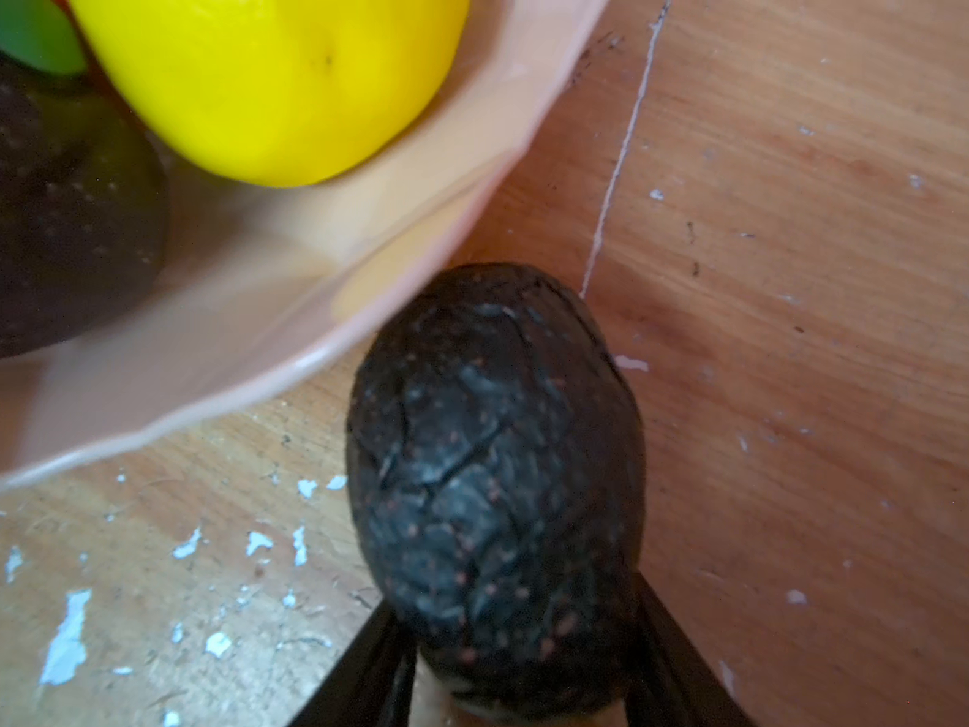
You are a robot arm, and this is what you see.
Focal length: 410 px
**In a horizontally flipped, selfie-style version of this photo, is the yellow lemon on the right or left?
a. left
b. right**
b

**Which side of the yellow lemon is the midpoint between the dark round fruit located at [57, 203] and the yellow lemon, left or right?
a. left
b. right**
a

